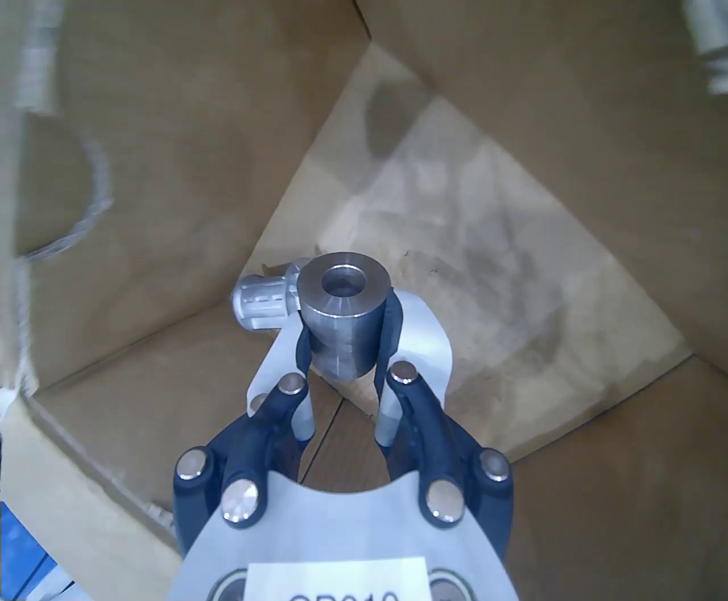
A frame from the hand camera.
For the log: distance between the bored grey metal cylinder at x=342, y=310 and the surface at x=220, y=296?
16.5 cm
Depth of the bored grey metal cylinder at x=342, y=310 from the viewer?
10.4 cm
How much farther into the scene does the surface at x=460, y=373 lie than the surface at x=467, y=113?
6.2 cm
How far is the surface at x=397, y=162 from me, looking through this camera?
17.9 cm
